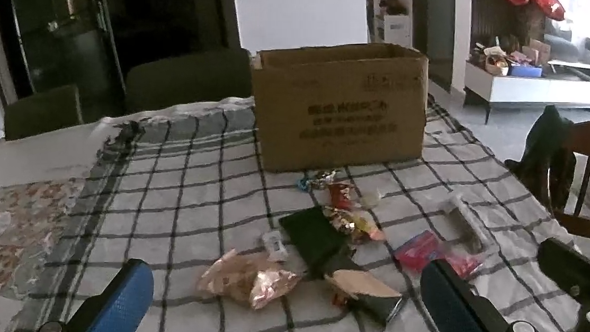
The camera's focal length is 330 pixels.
real distance the patterned mat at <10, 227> to the dark flat packet at <313, 241> (meters) ... 0.502
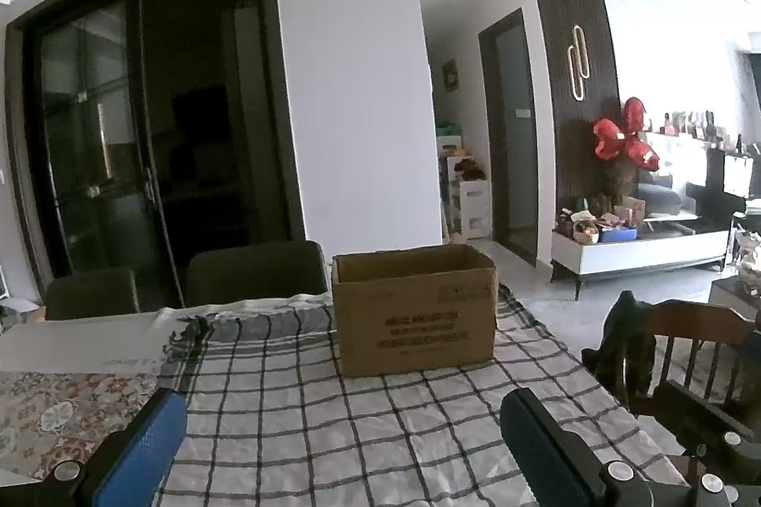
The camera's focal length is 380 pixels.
real distance the black-and-white checked cloth at <348, 457> to the open brown cardboard box at <414, 311> (meters) ... 0.211
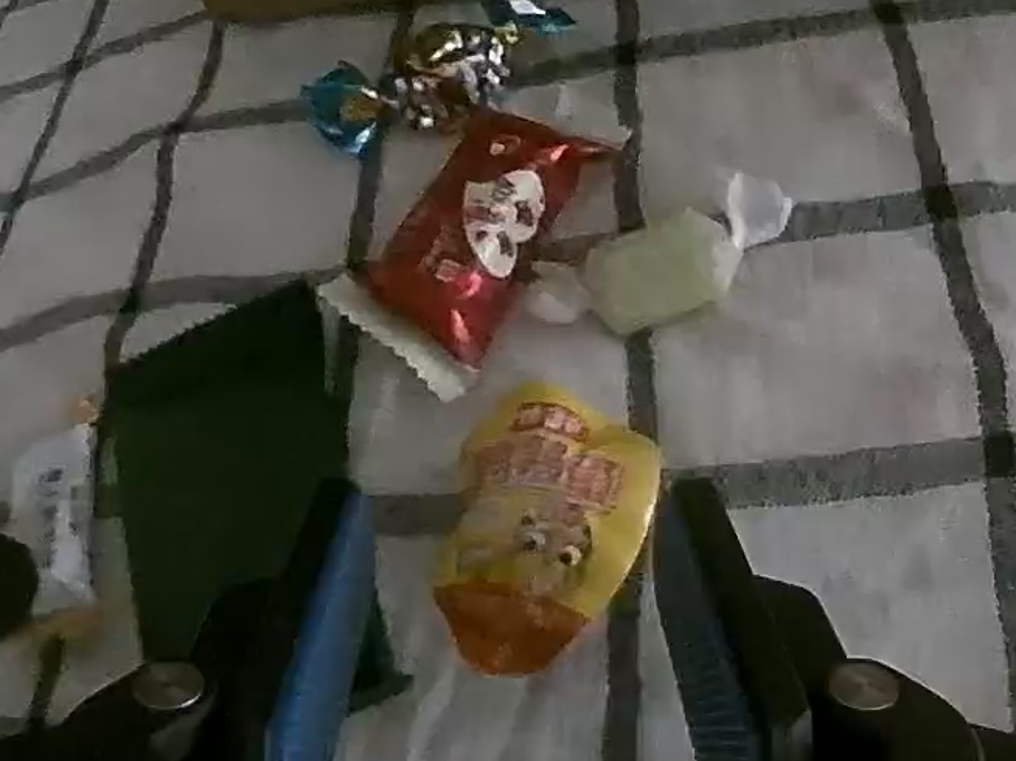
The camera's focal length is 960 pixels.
real distance the pale green candy at <664, 274> to the red packet at <485, 235> (meters) ... 0.032
